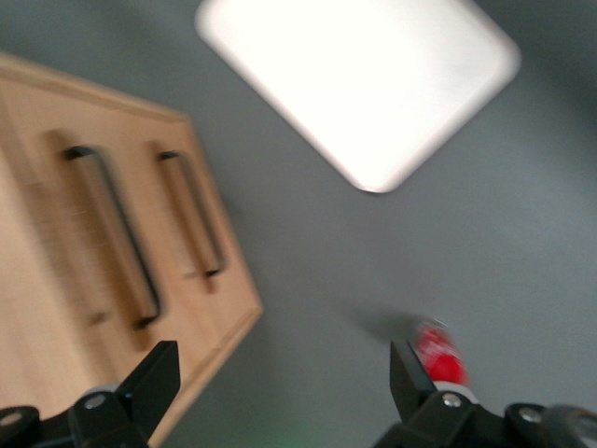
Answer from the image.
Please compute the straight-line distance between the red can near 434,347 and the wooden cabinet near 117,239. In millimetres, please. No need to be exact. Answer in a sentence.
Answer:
The red can near 434,347 and the wooden cabinet near 117,239 sit about 411 mm from each other.
